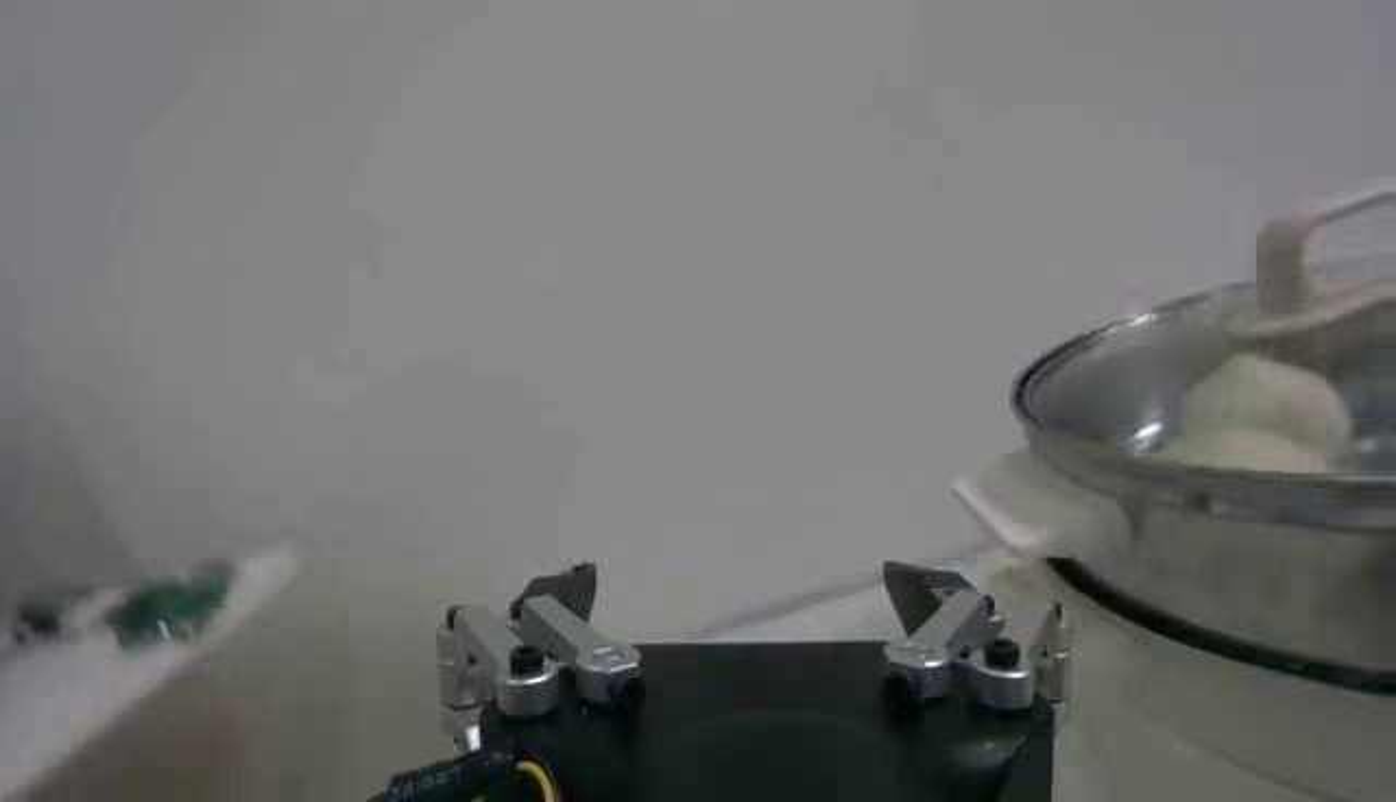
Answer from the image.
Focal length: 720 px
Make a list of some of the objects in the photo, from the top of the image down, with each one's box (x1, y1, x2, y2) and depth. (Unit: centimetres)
- green object: [107, 562, 233, 647]; 45.5 cm
- green object: [15, 602, 61, 639]; 51.7 cm

